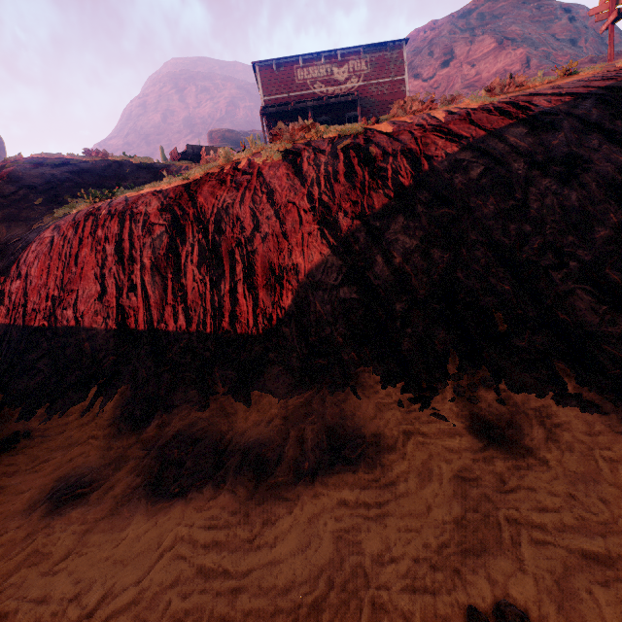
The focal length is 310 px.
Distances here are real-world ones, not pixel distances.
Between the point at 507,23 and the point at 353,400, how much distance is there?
208ft

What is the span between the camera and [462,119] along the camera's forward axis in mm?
7039

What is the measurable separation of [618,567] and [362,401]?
9.28 feet

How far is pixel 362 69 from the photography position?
2098cm

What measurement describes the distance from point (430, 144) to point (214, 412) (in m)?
6.89

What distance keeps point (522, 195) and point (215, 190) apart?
6.32 meters

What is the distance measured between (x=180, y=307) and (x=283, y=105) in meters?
18.7

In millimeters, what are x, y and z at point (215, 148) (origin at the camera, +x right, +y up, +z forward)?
(-5560, 9455, 18062)

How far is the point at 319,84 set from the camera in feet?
69.2

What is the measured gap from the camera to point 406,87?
2130 centimetres

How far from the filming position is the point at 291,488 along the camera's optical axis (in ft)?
11.5

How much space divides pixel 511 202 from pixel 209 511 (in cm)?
674

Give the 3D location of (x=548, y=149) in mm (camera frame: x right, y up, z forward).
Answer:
(4623, 3148, 6051)

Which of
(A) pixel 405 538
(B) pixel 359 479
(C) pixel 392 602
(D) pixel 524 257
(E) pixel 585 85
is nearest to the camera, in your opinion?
(C) pixel 392 602

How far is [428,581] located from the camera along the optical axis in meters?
2.36

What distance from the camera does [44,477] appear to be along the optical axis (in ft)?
14.3

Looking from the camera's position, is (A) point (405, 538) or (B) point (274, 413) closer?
(A) point (405, 538)

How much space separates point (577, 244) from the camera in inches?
205

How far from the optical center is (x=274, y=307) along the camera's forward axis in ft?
20.4

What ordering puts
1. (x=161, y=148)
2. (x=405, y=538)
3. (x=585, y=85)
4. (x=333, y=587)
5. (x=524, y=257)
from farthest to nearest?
(x=161, y=148)
(x=585, y=85)
(x=524, y=257)
(x=405, y=538)
(x=333, y=587)

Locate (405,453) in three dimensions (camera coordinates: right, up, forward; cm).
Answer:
(113, -170, 372)

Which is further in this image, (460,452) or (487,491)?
(460,452)

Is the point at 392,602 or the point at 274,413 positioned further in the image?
the point at 274,413
